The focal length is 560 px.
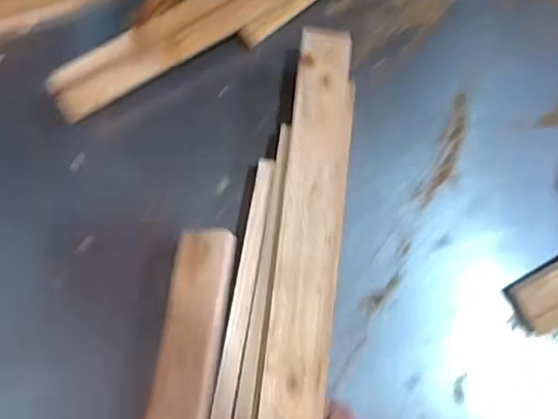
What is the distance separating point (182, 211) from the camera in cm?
59.0

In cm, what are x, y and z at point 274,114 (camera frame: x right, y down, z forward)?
(-0.2, -10.6, 61.2)

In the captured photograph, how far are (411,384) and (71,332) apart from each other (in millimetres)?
341

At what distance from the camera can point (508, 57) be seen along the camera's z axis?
590 millimetres

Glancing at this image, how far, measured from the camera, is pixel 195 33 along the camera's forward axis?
0.60 meters

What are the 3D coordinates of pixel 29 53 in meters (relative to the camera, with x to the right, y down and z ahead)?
(-0.279, -0.178, 0.655)

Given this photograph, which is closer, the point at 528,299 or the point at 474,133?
the point at 528,299

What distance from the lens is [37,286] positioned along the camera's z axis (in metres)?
0.61

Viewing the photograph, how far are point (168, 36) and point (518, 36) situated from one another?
38.8cm

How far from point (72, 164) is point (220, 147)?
158 millimetres

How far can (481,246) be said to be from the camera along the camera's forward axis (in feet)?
1.87

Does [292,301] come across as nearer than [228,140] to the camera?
Yes

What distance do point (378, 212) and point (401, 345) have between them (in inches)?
5.27

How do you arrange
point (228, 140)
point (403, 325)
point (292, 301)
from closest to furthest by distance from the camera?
point (292, 301) → point (403, 325) → point (228, 140)

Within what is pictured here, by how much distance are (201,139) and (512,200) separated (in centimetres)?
33.9

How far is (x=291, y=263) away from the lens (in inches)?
19.98

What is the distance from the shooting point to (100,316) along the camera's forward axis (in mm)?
595

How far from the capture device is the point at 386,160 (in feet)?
1.95

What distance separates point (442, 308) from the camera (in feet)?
1.83

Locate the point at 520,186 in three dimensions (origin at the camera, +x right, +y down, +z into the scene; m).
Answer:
(0.257, -0.025, 0.570)

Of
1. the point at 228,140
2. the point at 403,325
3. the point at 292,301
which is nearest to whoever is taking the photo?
the point at 292,301

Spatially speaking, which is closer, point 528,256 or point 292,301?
point 292,301

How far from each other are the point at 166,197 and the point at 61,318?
15.7 cm
